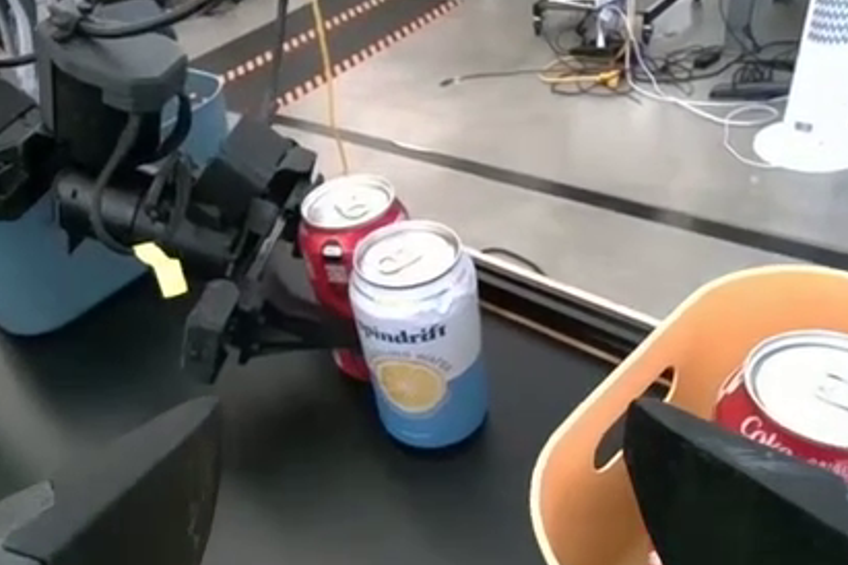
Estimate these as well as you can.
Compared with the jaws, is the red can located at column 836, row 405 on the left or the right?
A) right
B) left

A) right

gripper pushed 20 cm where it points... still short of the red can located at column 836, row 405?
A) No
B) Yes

A) No

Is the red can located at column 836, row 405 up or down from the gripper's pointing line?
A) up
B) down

B) down

